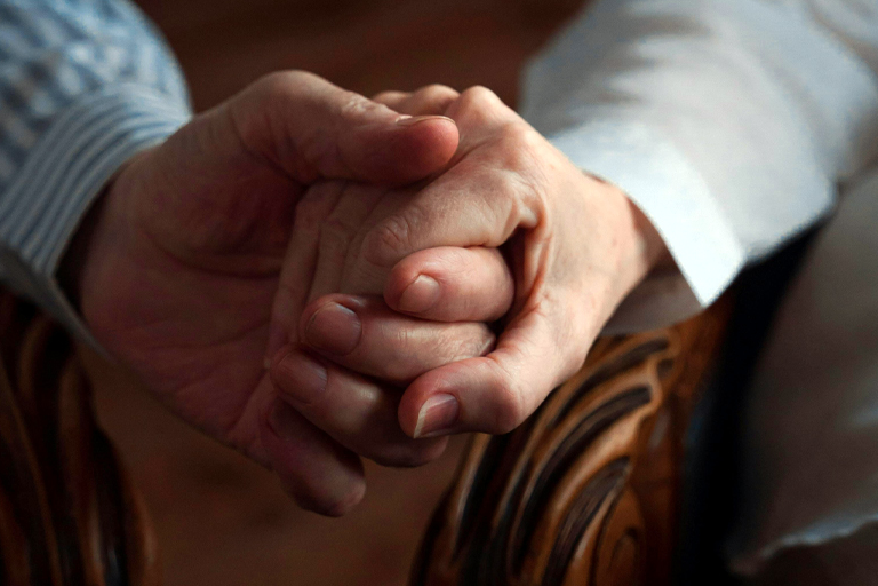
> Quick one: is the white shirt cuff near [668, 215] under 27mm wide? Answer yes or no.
No.
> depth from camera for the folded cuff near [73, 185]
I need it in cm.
Approx. 34.2cm.
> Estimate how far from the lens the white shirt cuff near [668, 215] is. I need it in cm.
Approx. 30.5cm.
